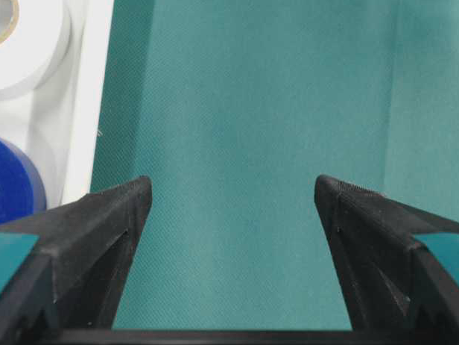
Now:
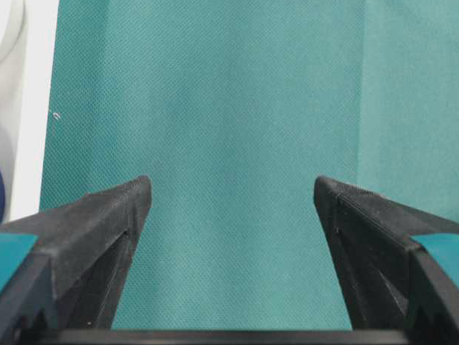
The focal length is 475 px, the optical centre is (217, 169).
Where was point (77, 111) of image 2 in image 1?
[118, 128]
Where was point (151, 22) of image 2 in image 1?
[191, 45]
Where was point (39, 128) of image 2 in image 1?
[89, 148]
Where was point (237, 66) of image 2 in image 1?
[271, 90]
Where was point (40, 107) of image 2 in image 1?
[90, 127]
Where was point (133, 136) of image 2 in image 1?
[170, 154]
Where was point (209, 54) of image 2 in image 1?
[244, 78]
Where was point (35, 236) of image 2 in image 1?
on the gripper
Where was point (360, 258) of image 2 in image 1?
on the gripper
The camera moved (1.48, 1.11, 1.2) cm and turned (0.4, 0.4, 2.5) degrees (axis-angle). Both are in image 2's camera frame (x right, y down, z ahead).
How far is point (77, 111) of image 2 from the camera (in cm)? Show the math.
Same point in image 1: (118, 128)
Lens distortion: small
Without the rotation = (118, 128) rotated by (-0.4, -0.4, -2.5) degrees = (113, 136)
Parallax in x = 113 - 77 = 36 px
Pixels from centre = 113 - 217 = -104 px
Depth = (focal length * move right - pixels from centre * move ahead) / parallax = (475 * 1.48 - (-104) * 1.2) / 36 = (703 - (-124.8)) / 36 = 827.8 / 36 = 23.0 cm
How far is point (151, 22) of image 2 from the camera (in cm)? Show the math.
Same point in image 1: (191, 45)
Lens distortion: small
Without the rotation = (191, 45) rotated by (-0.4, -0.4, -2.5) degrees = (182, 50)
Parallax in x = 182 - 151 = 31 px
Pixels from centre = 182 - 217 = -35 px
Depth = (focal length * move right - pixels from centre * move ahead) / parallax = (475 * 1.48 - (-35) * 1.2) / 31 = (703 - (-42)) / 31 = 745 / 31 = 24.0 cm
